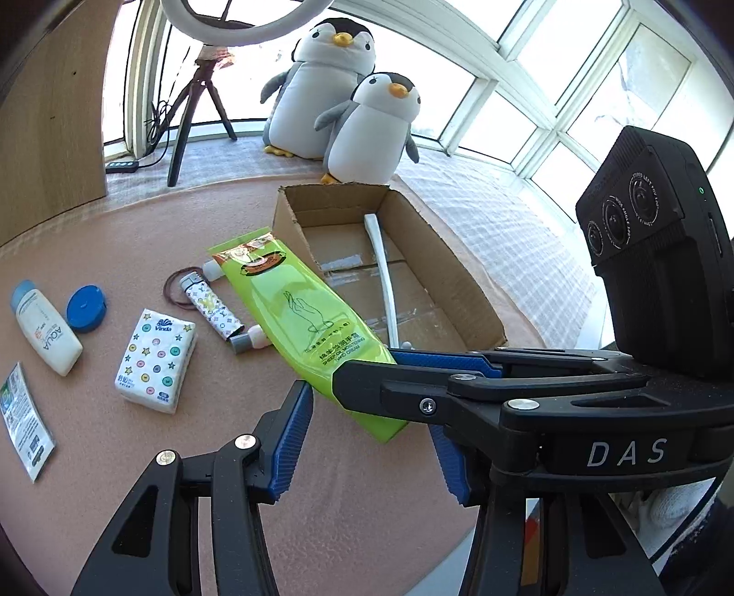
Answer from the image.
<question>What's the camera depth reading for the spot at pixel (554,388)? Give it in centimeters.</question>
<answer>Approximately 6.1 cm</answer>
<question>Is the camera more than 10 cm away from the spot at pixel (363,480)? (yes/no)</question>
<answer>Yes</answer>
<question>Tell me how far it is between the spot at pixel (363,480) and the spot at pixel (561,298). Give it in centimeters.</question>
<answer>Approximately 61.4 cm</answer>
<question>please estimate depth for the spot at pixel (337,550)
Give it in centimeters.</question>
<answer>Approximately 16.0 cm</answer>
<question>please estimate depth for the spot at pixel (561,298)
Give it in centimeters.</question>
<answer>Approximately 56.4 cm</answer>
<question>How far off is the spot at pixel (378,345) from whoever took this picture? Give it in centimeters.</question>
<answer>Approximately 12.6 cm</answer>
